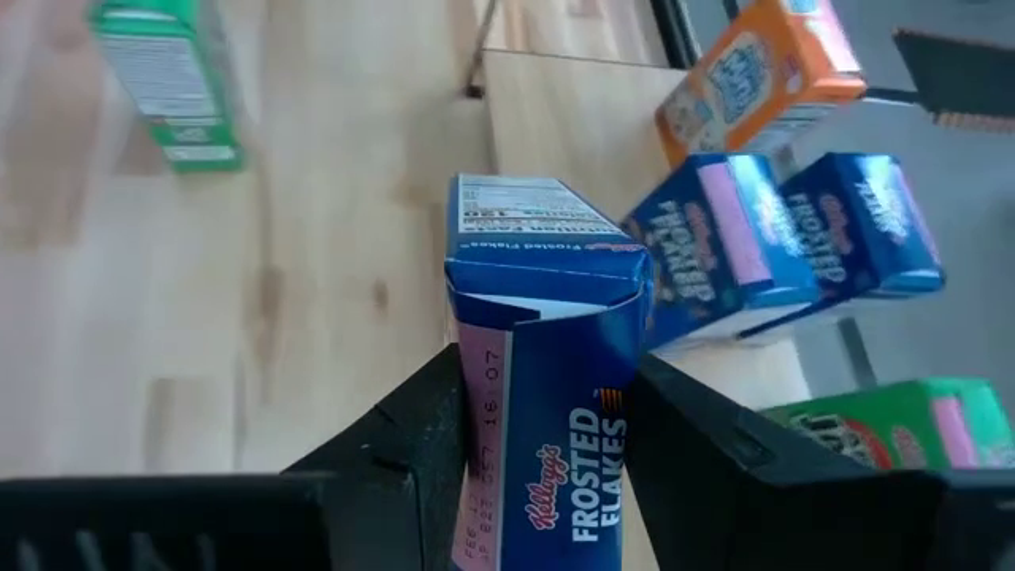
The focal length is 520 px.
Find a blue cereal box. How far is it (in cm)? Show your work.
Position in the image: (547, 365)
Edge pixels: (463, 372), (633, 372)
Size in pixels = 633 - 463 = 170 px
Actual size ≈ 2.9 cm
Depth = focal length * actual size / size in pixels = 520 * 2.9 / 170 = 8.9 cm
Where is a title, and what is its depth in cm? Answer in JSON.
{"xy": [595, 452], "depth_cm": 9.2}
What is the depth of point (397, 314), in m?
0.334
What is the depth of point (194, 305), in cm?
30.3
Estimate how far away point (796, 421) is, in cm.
27.7
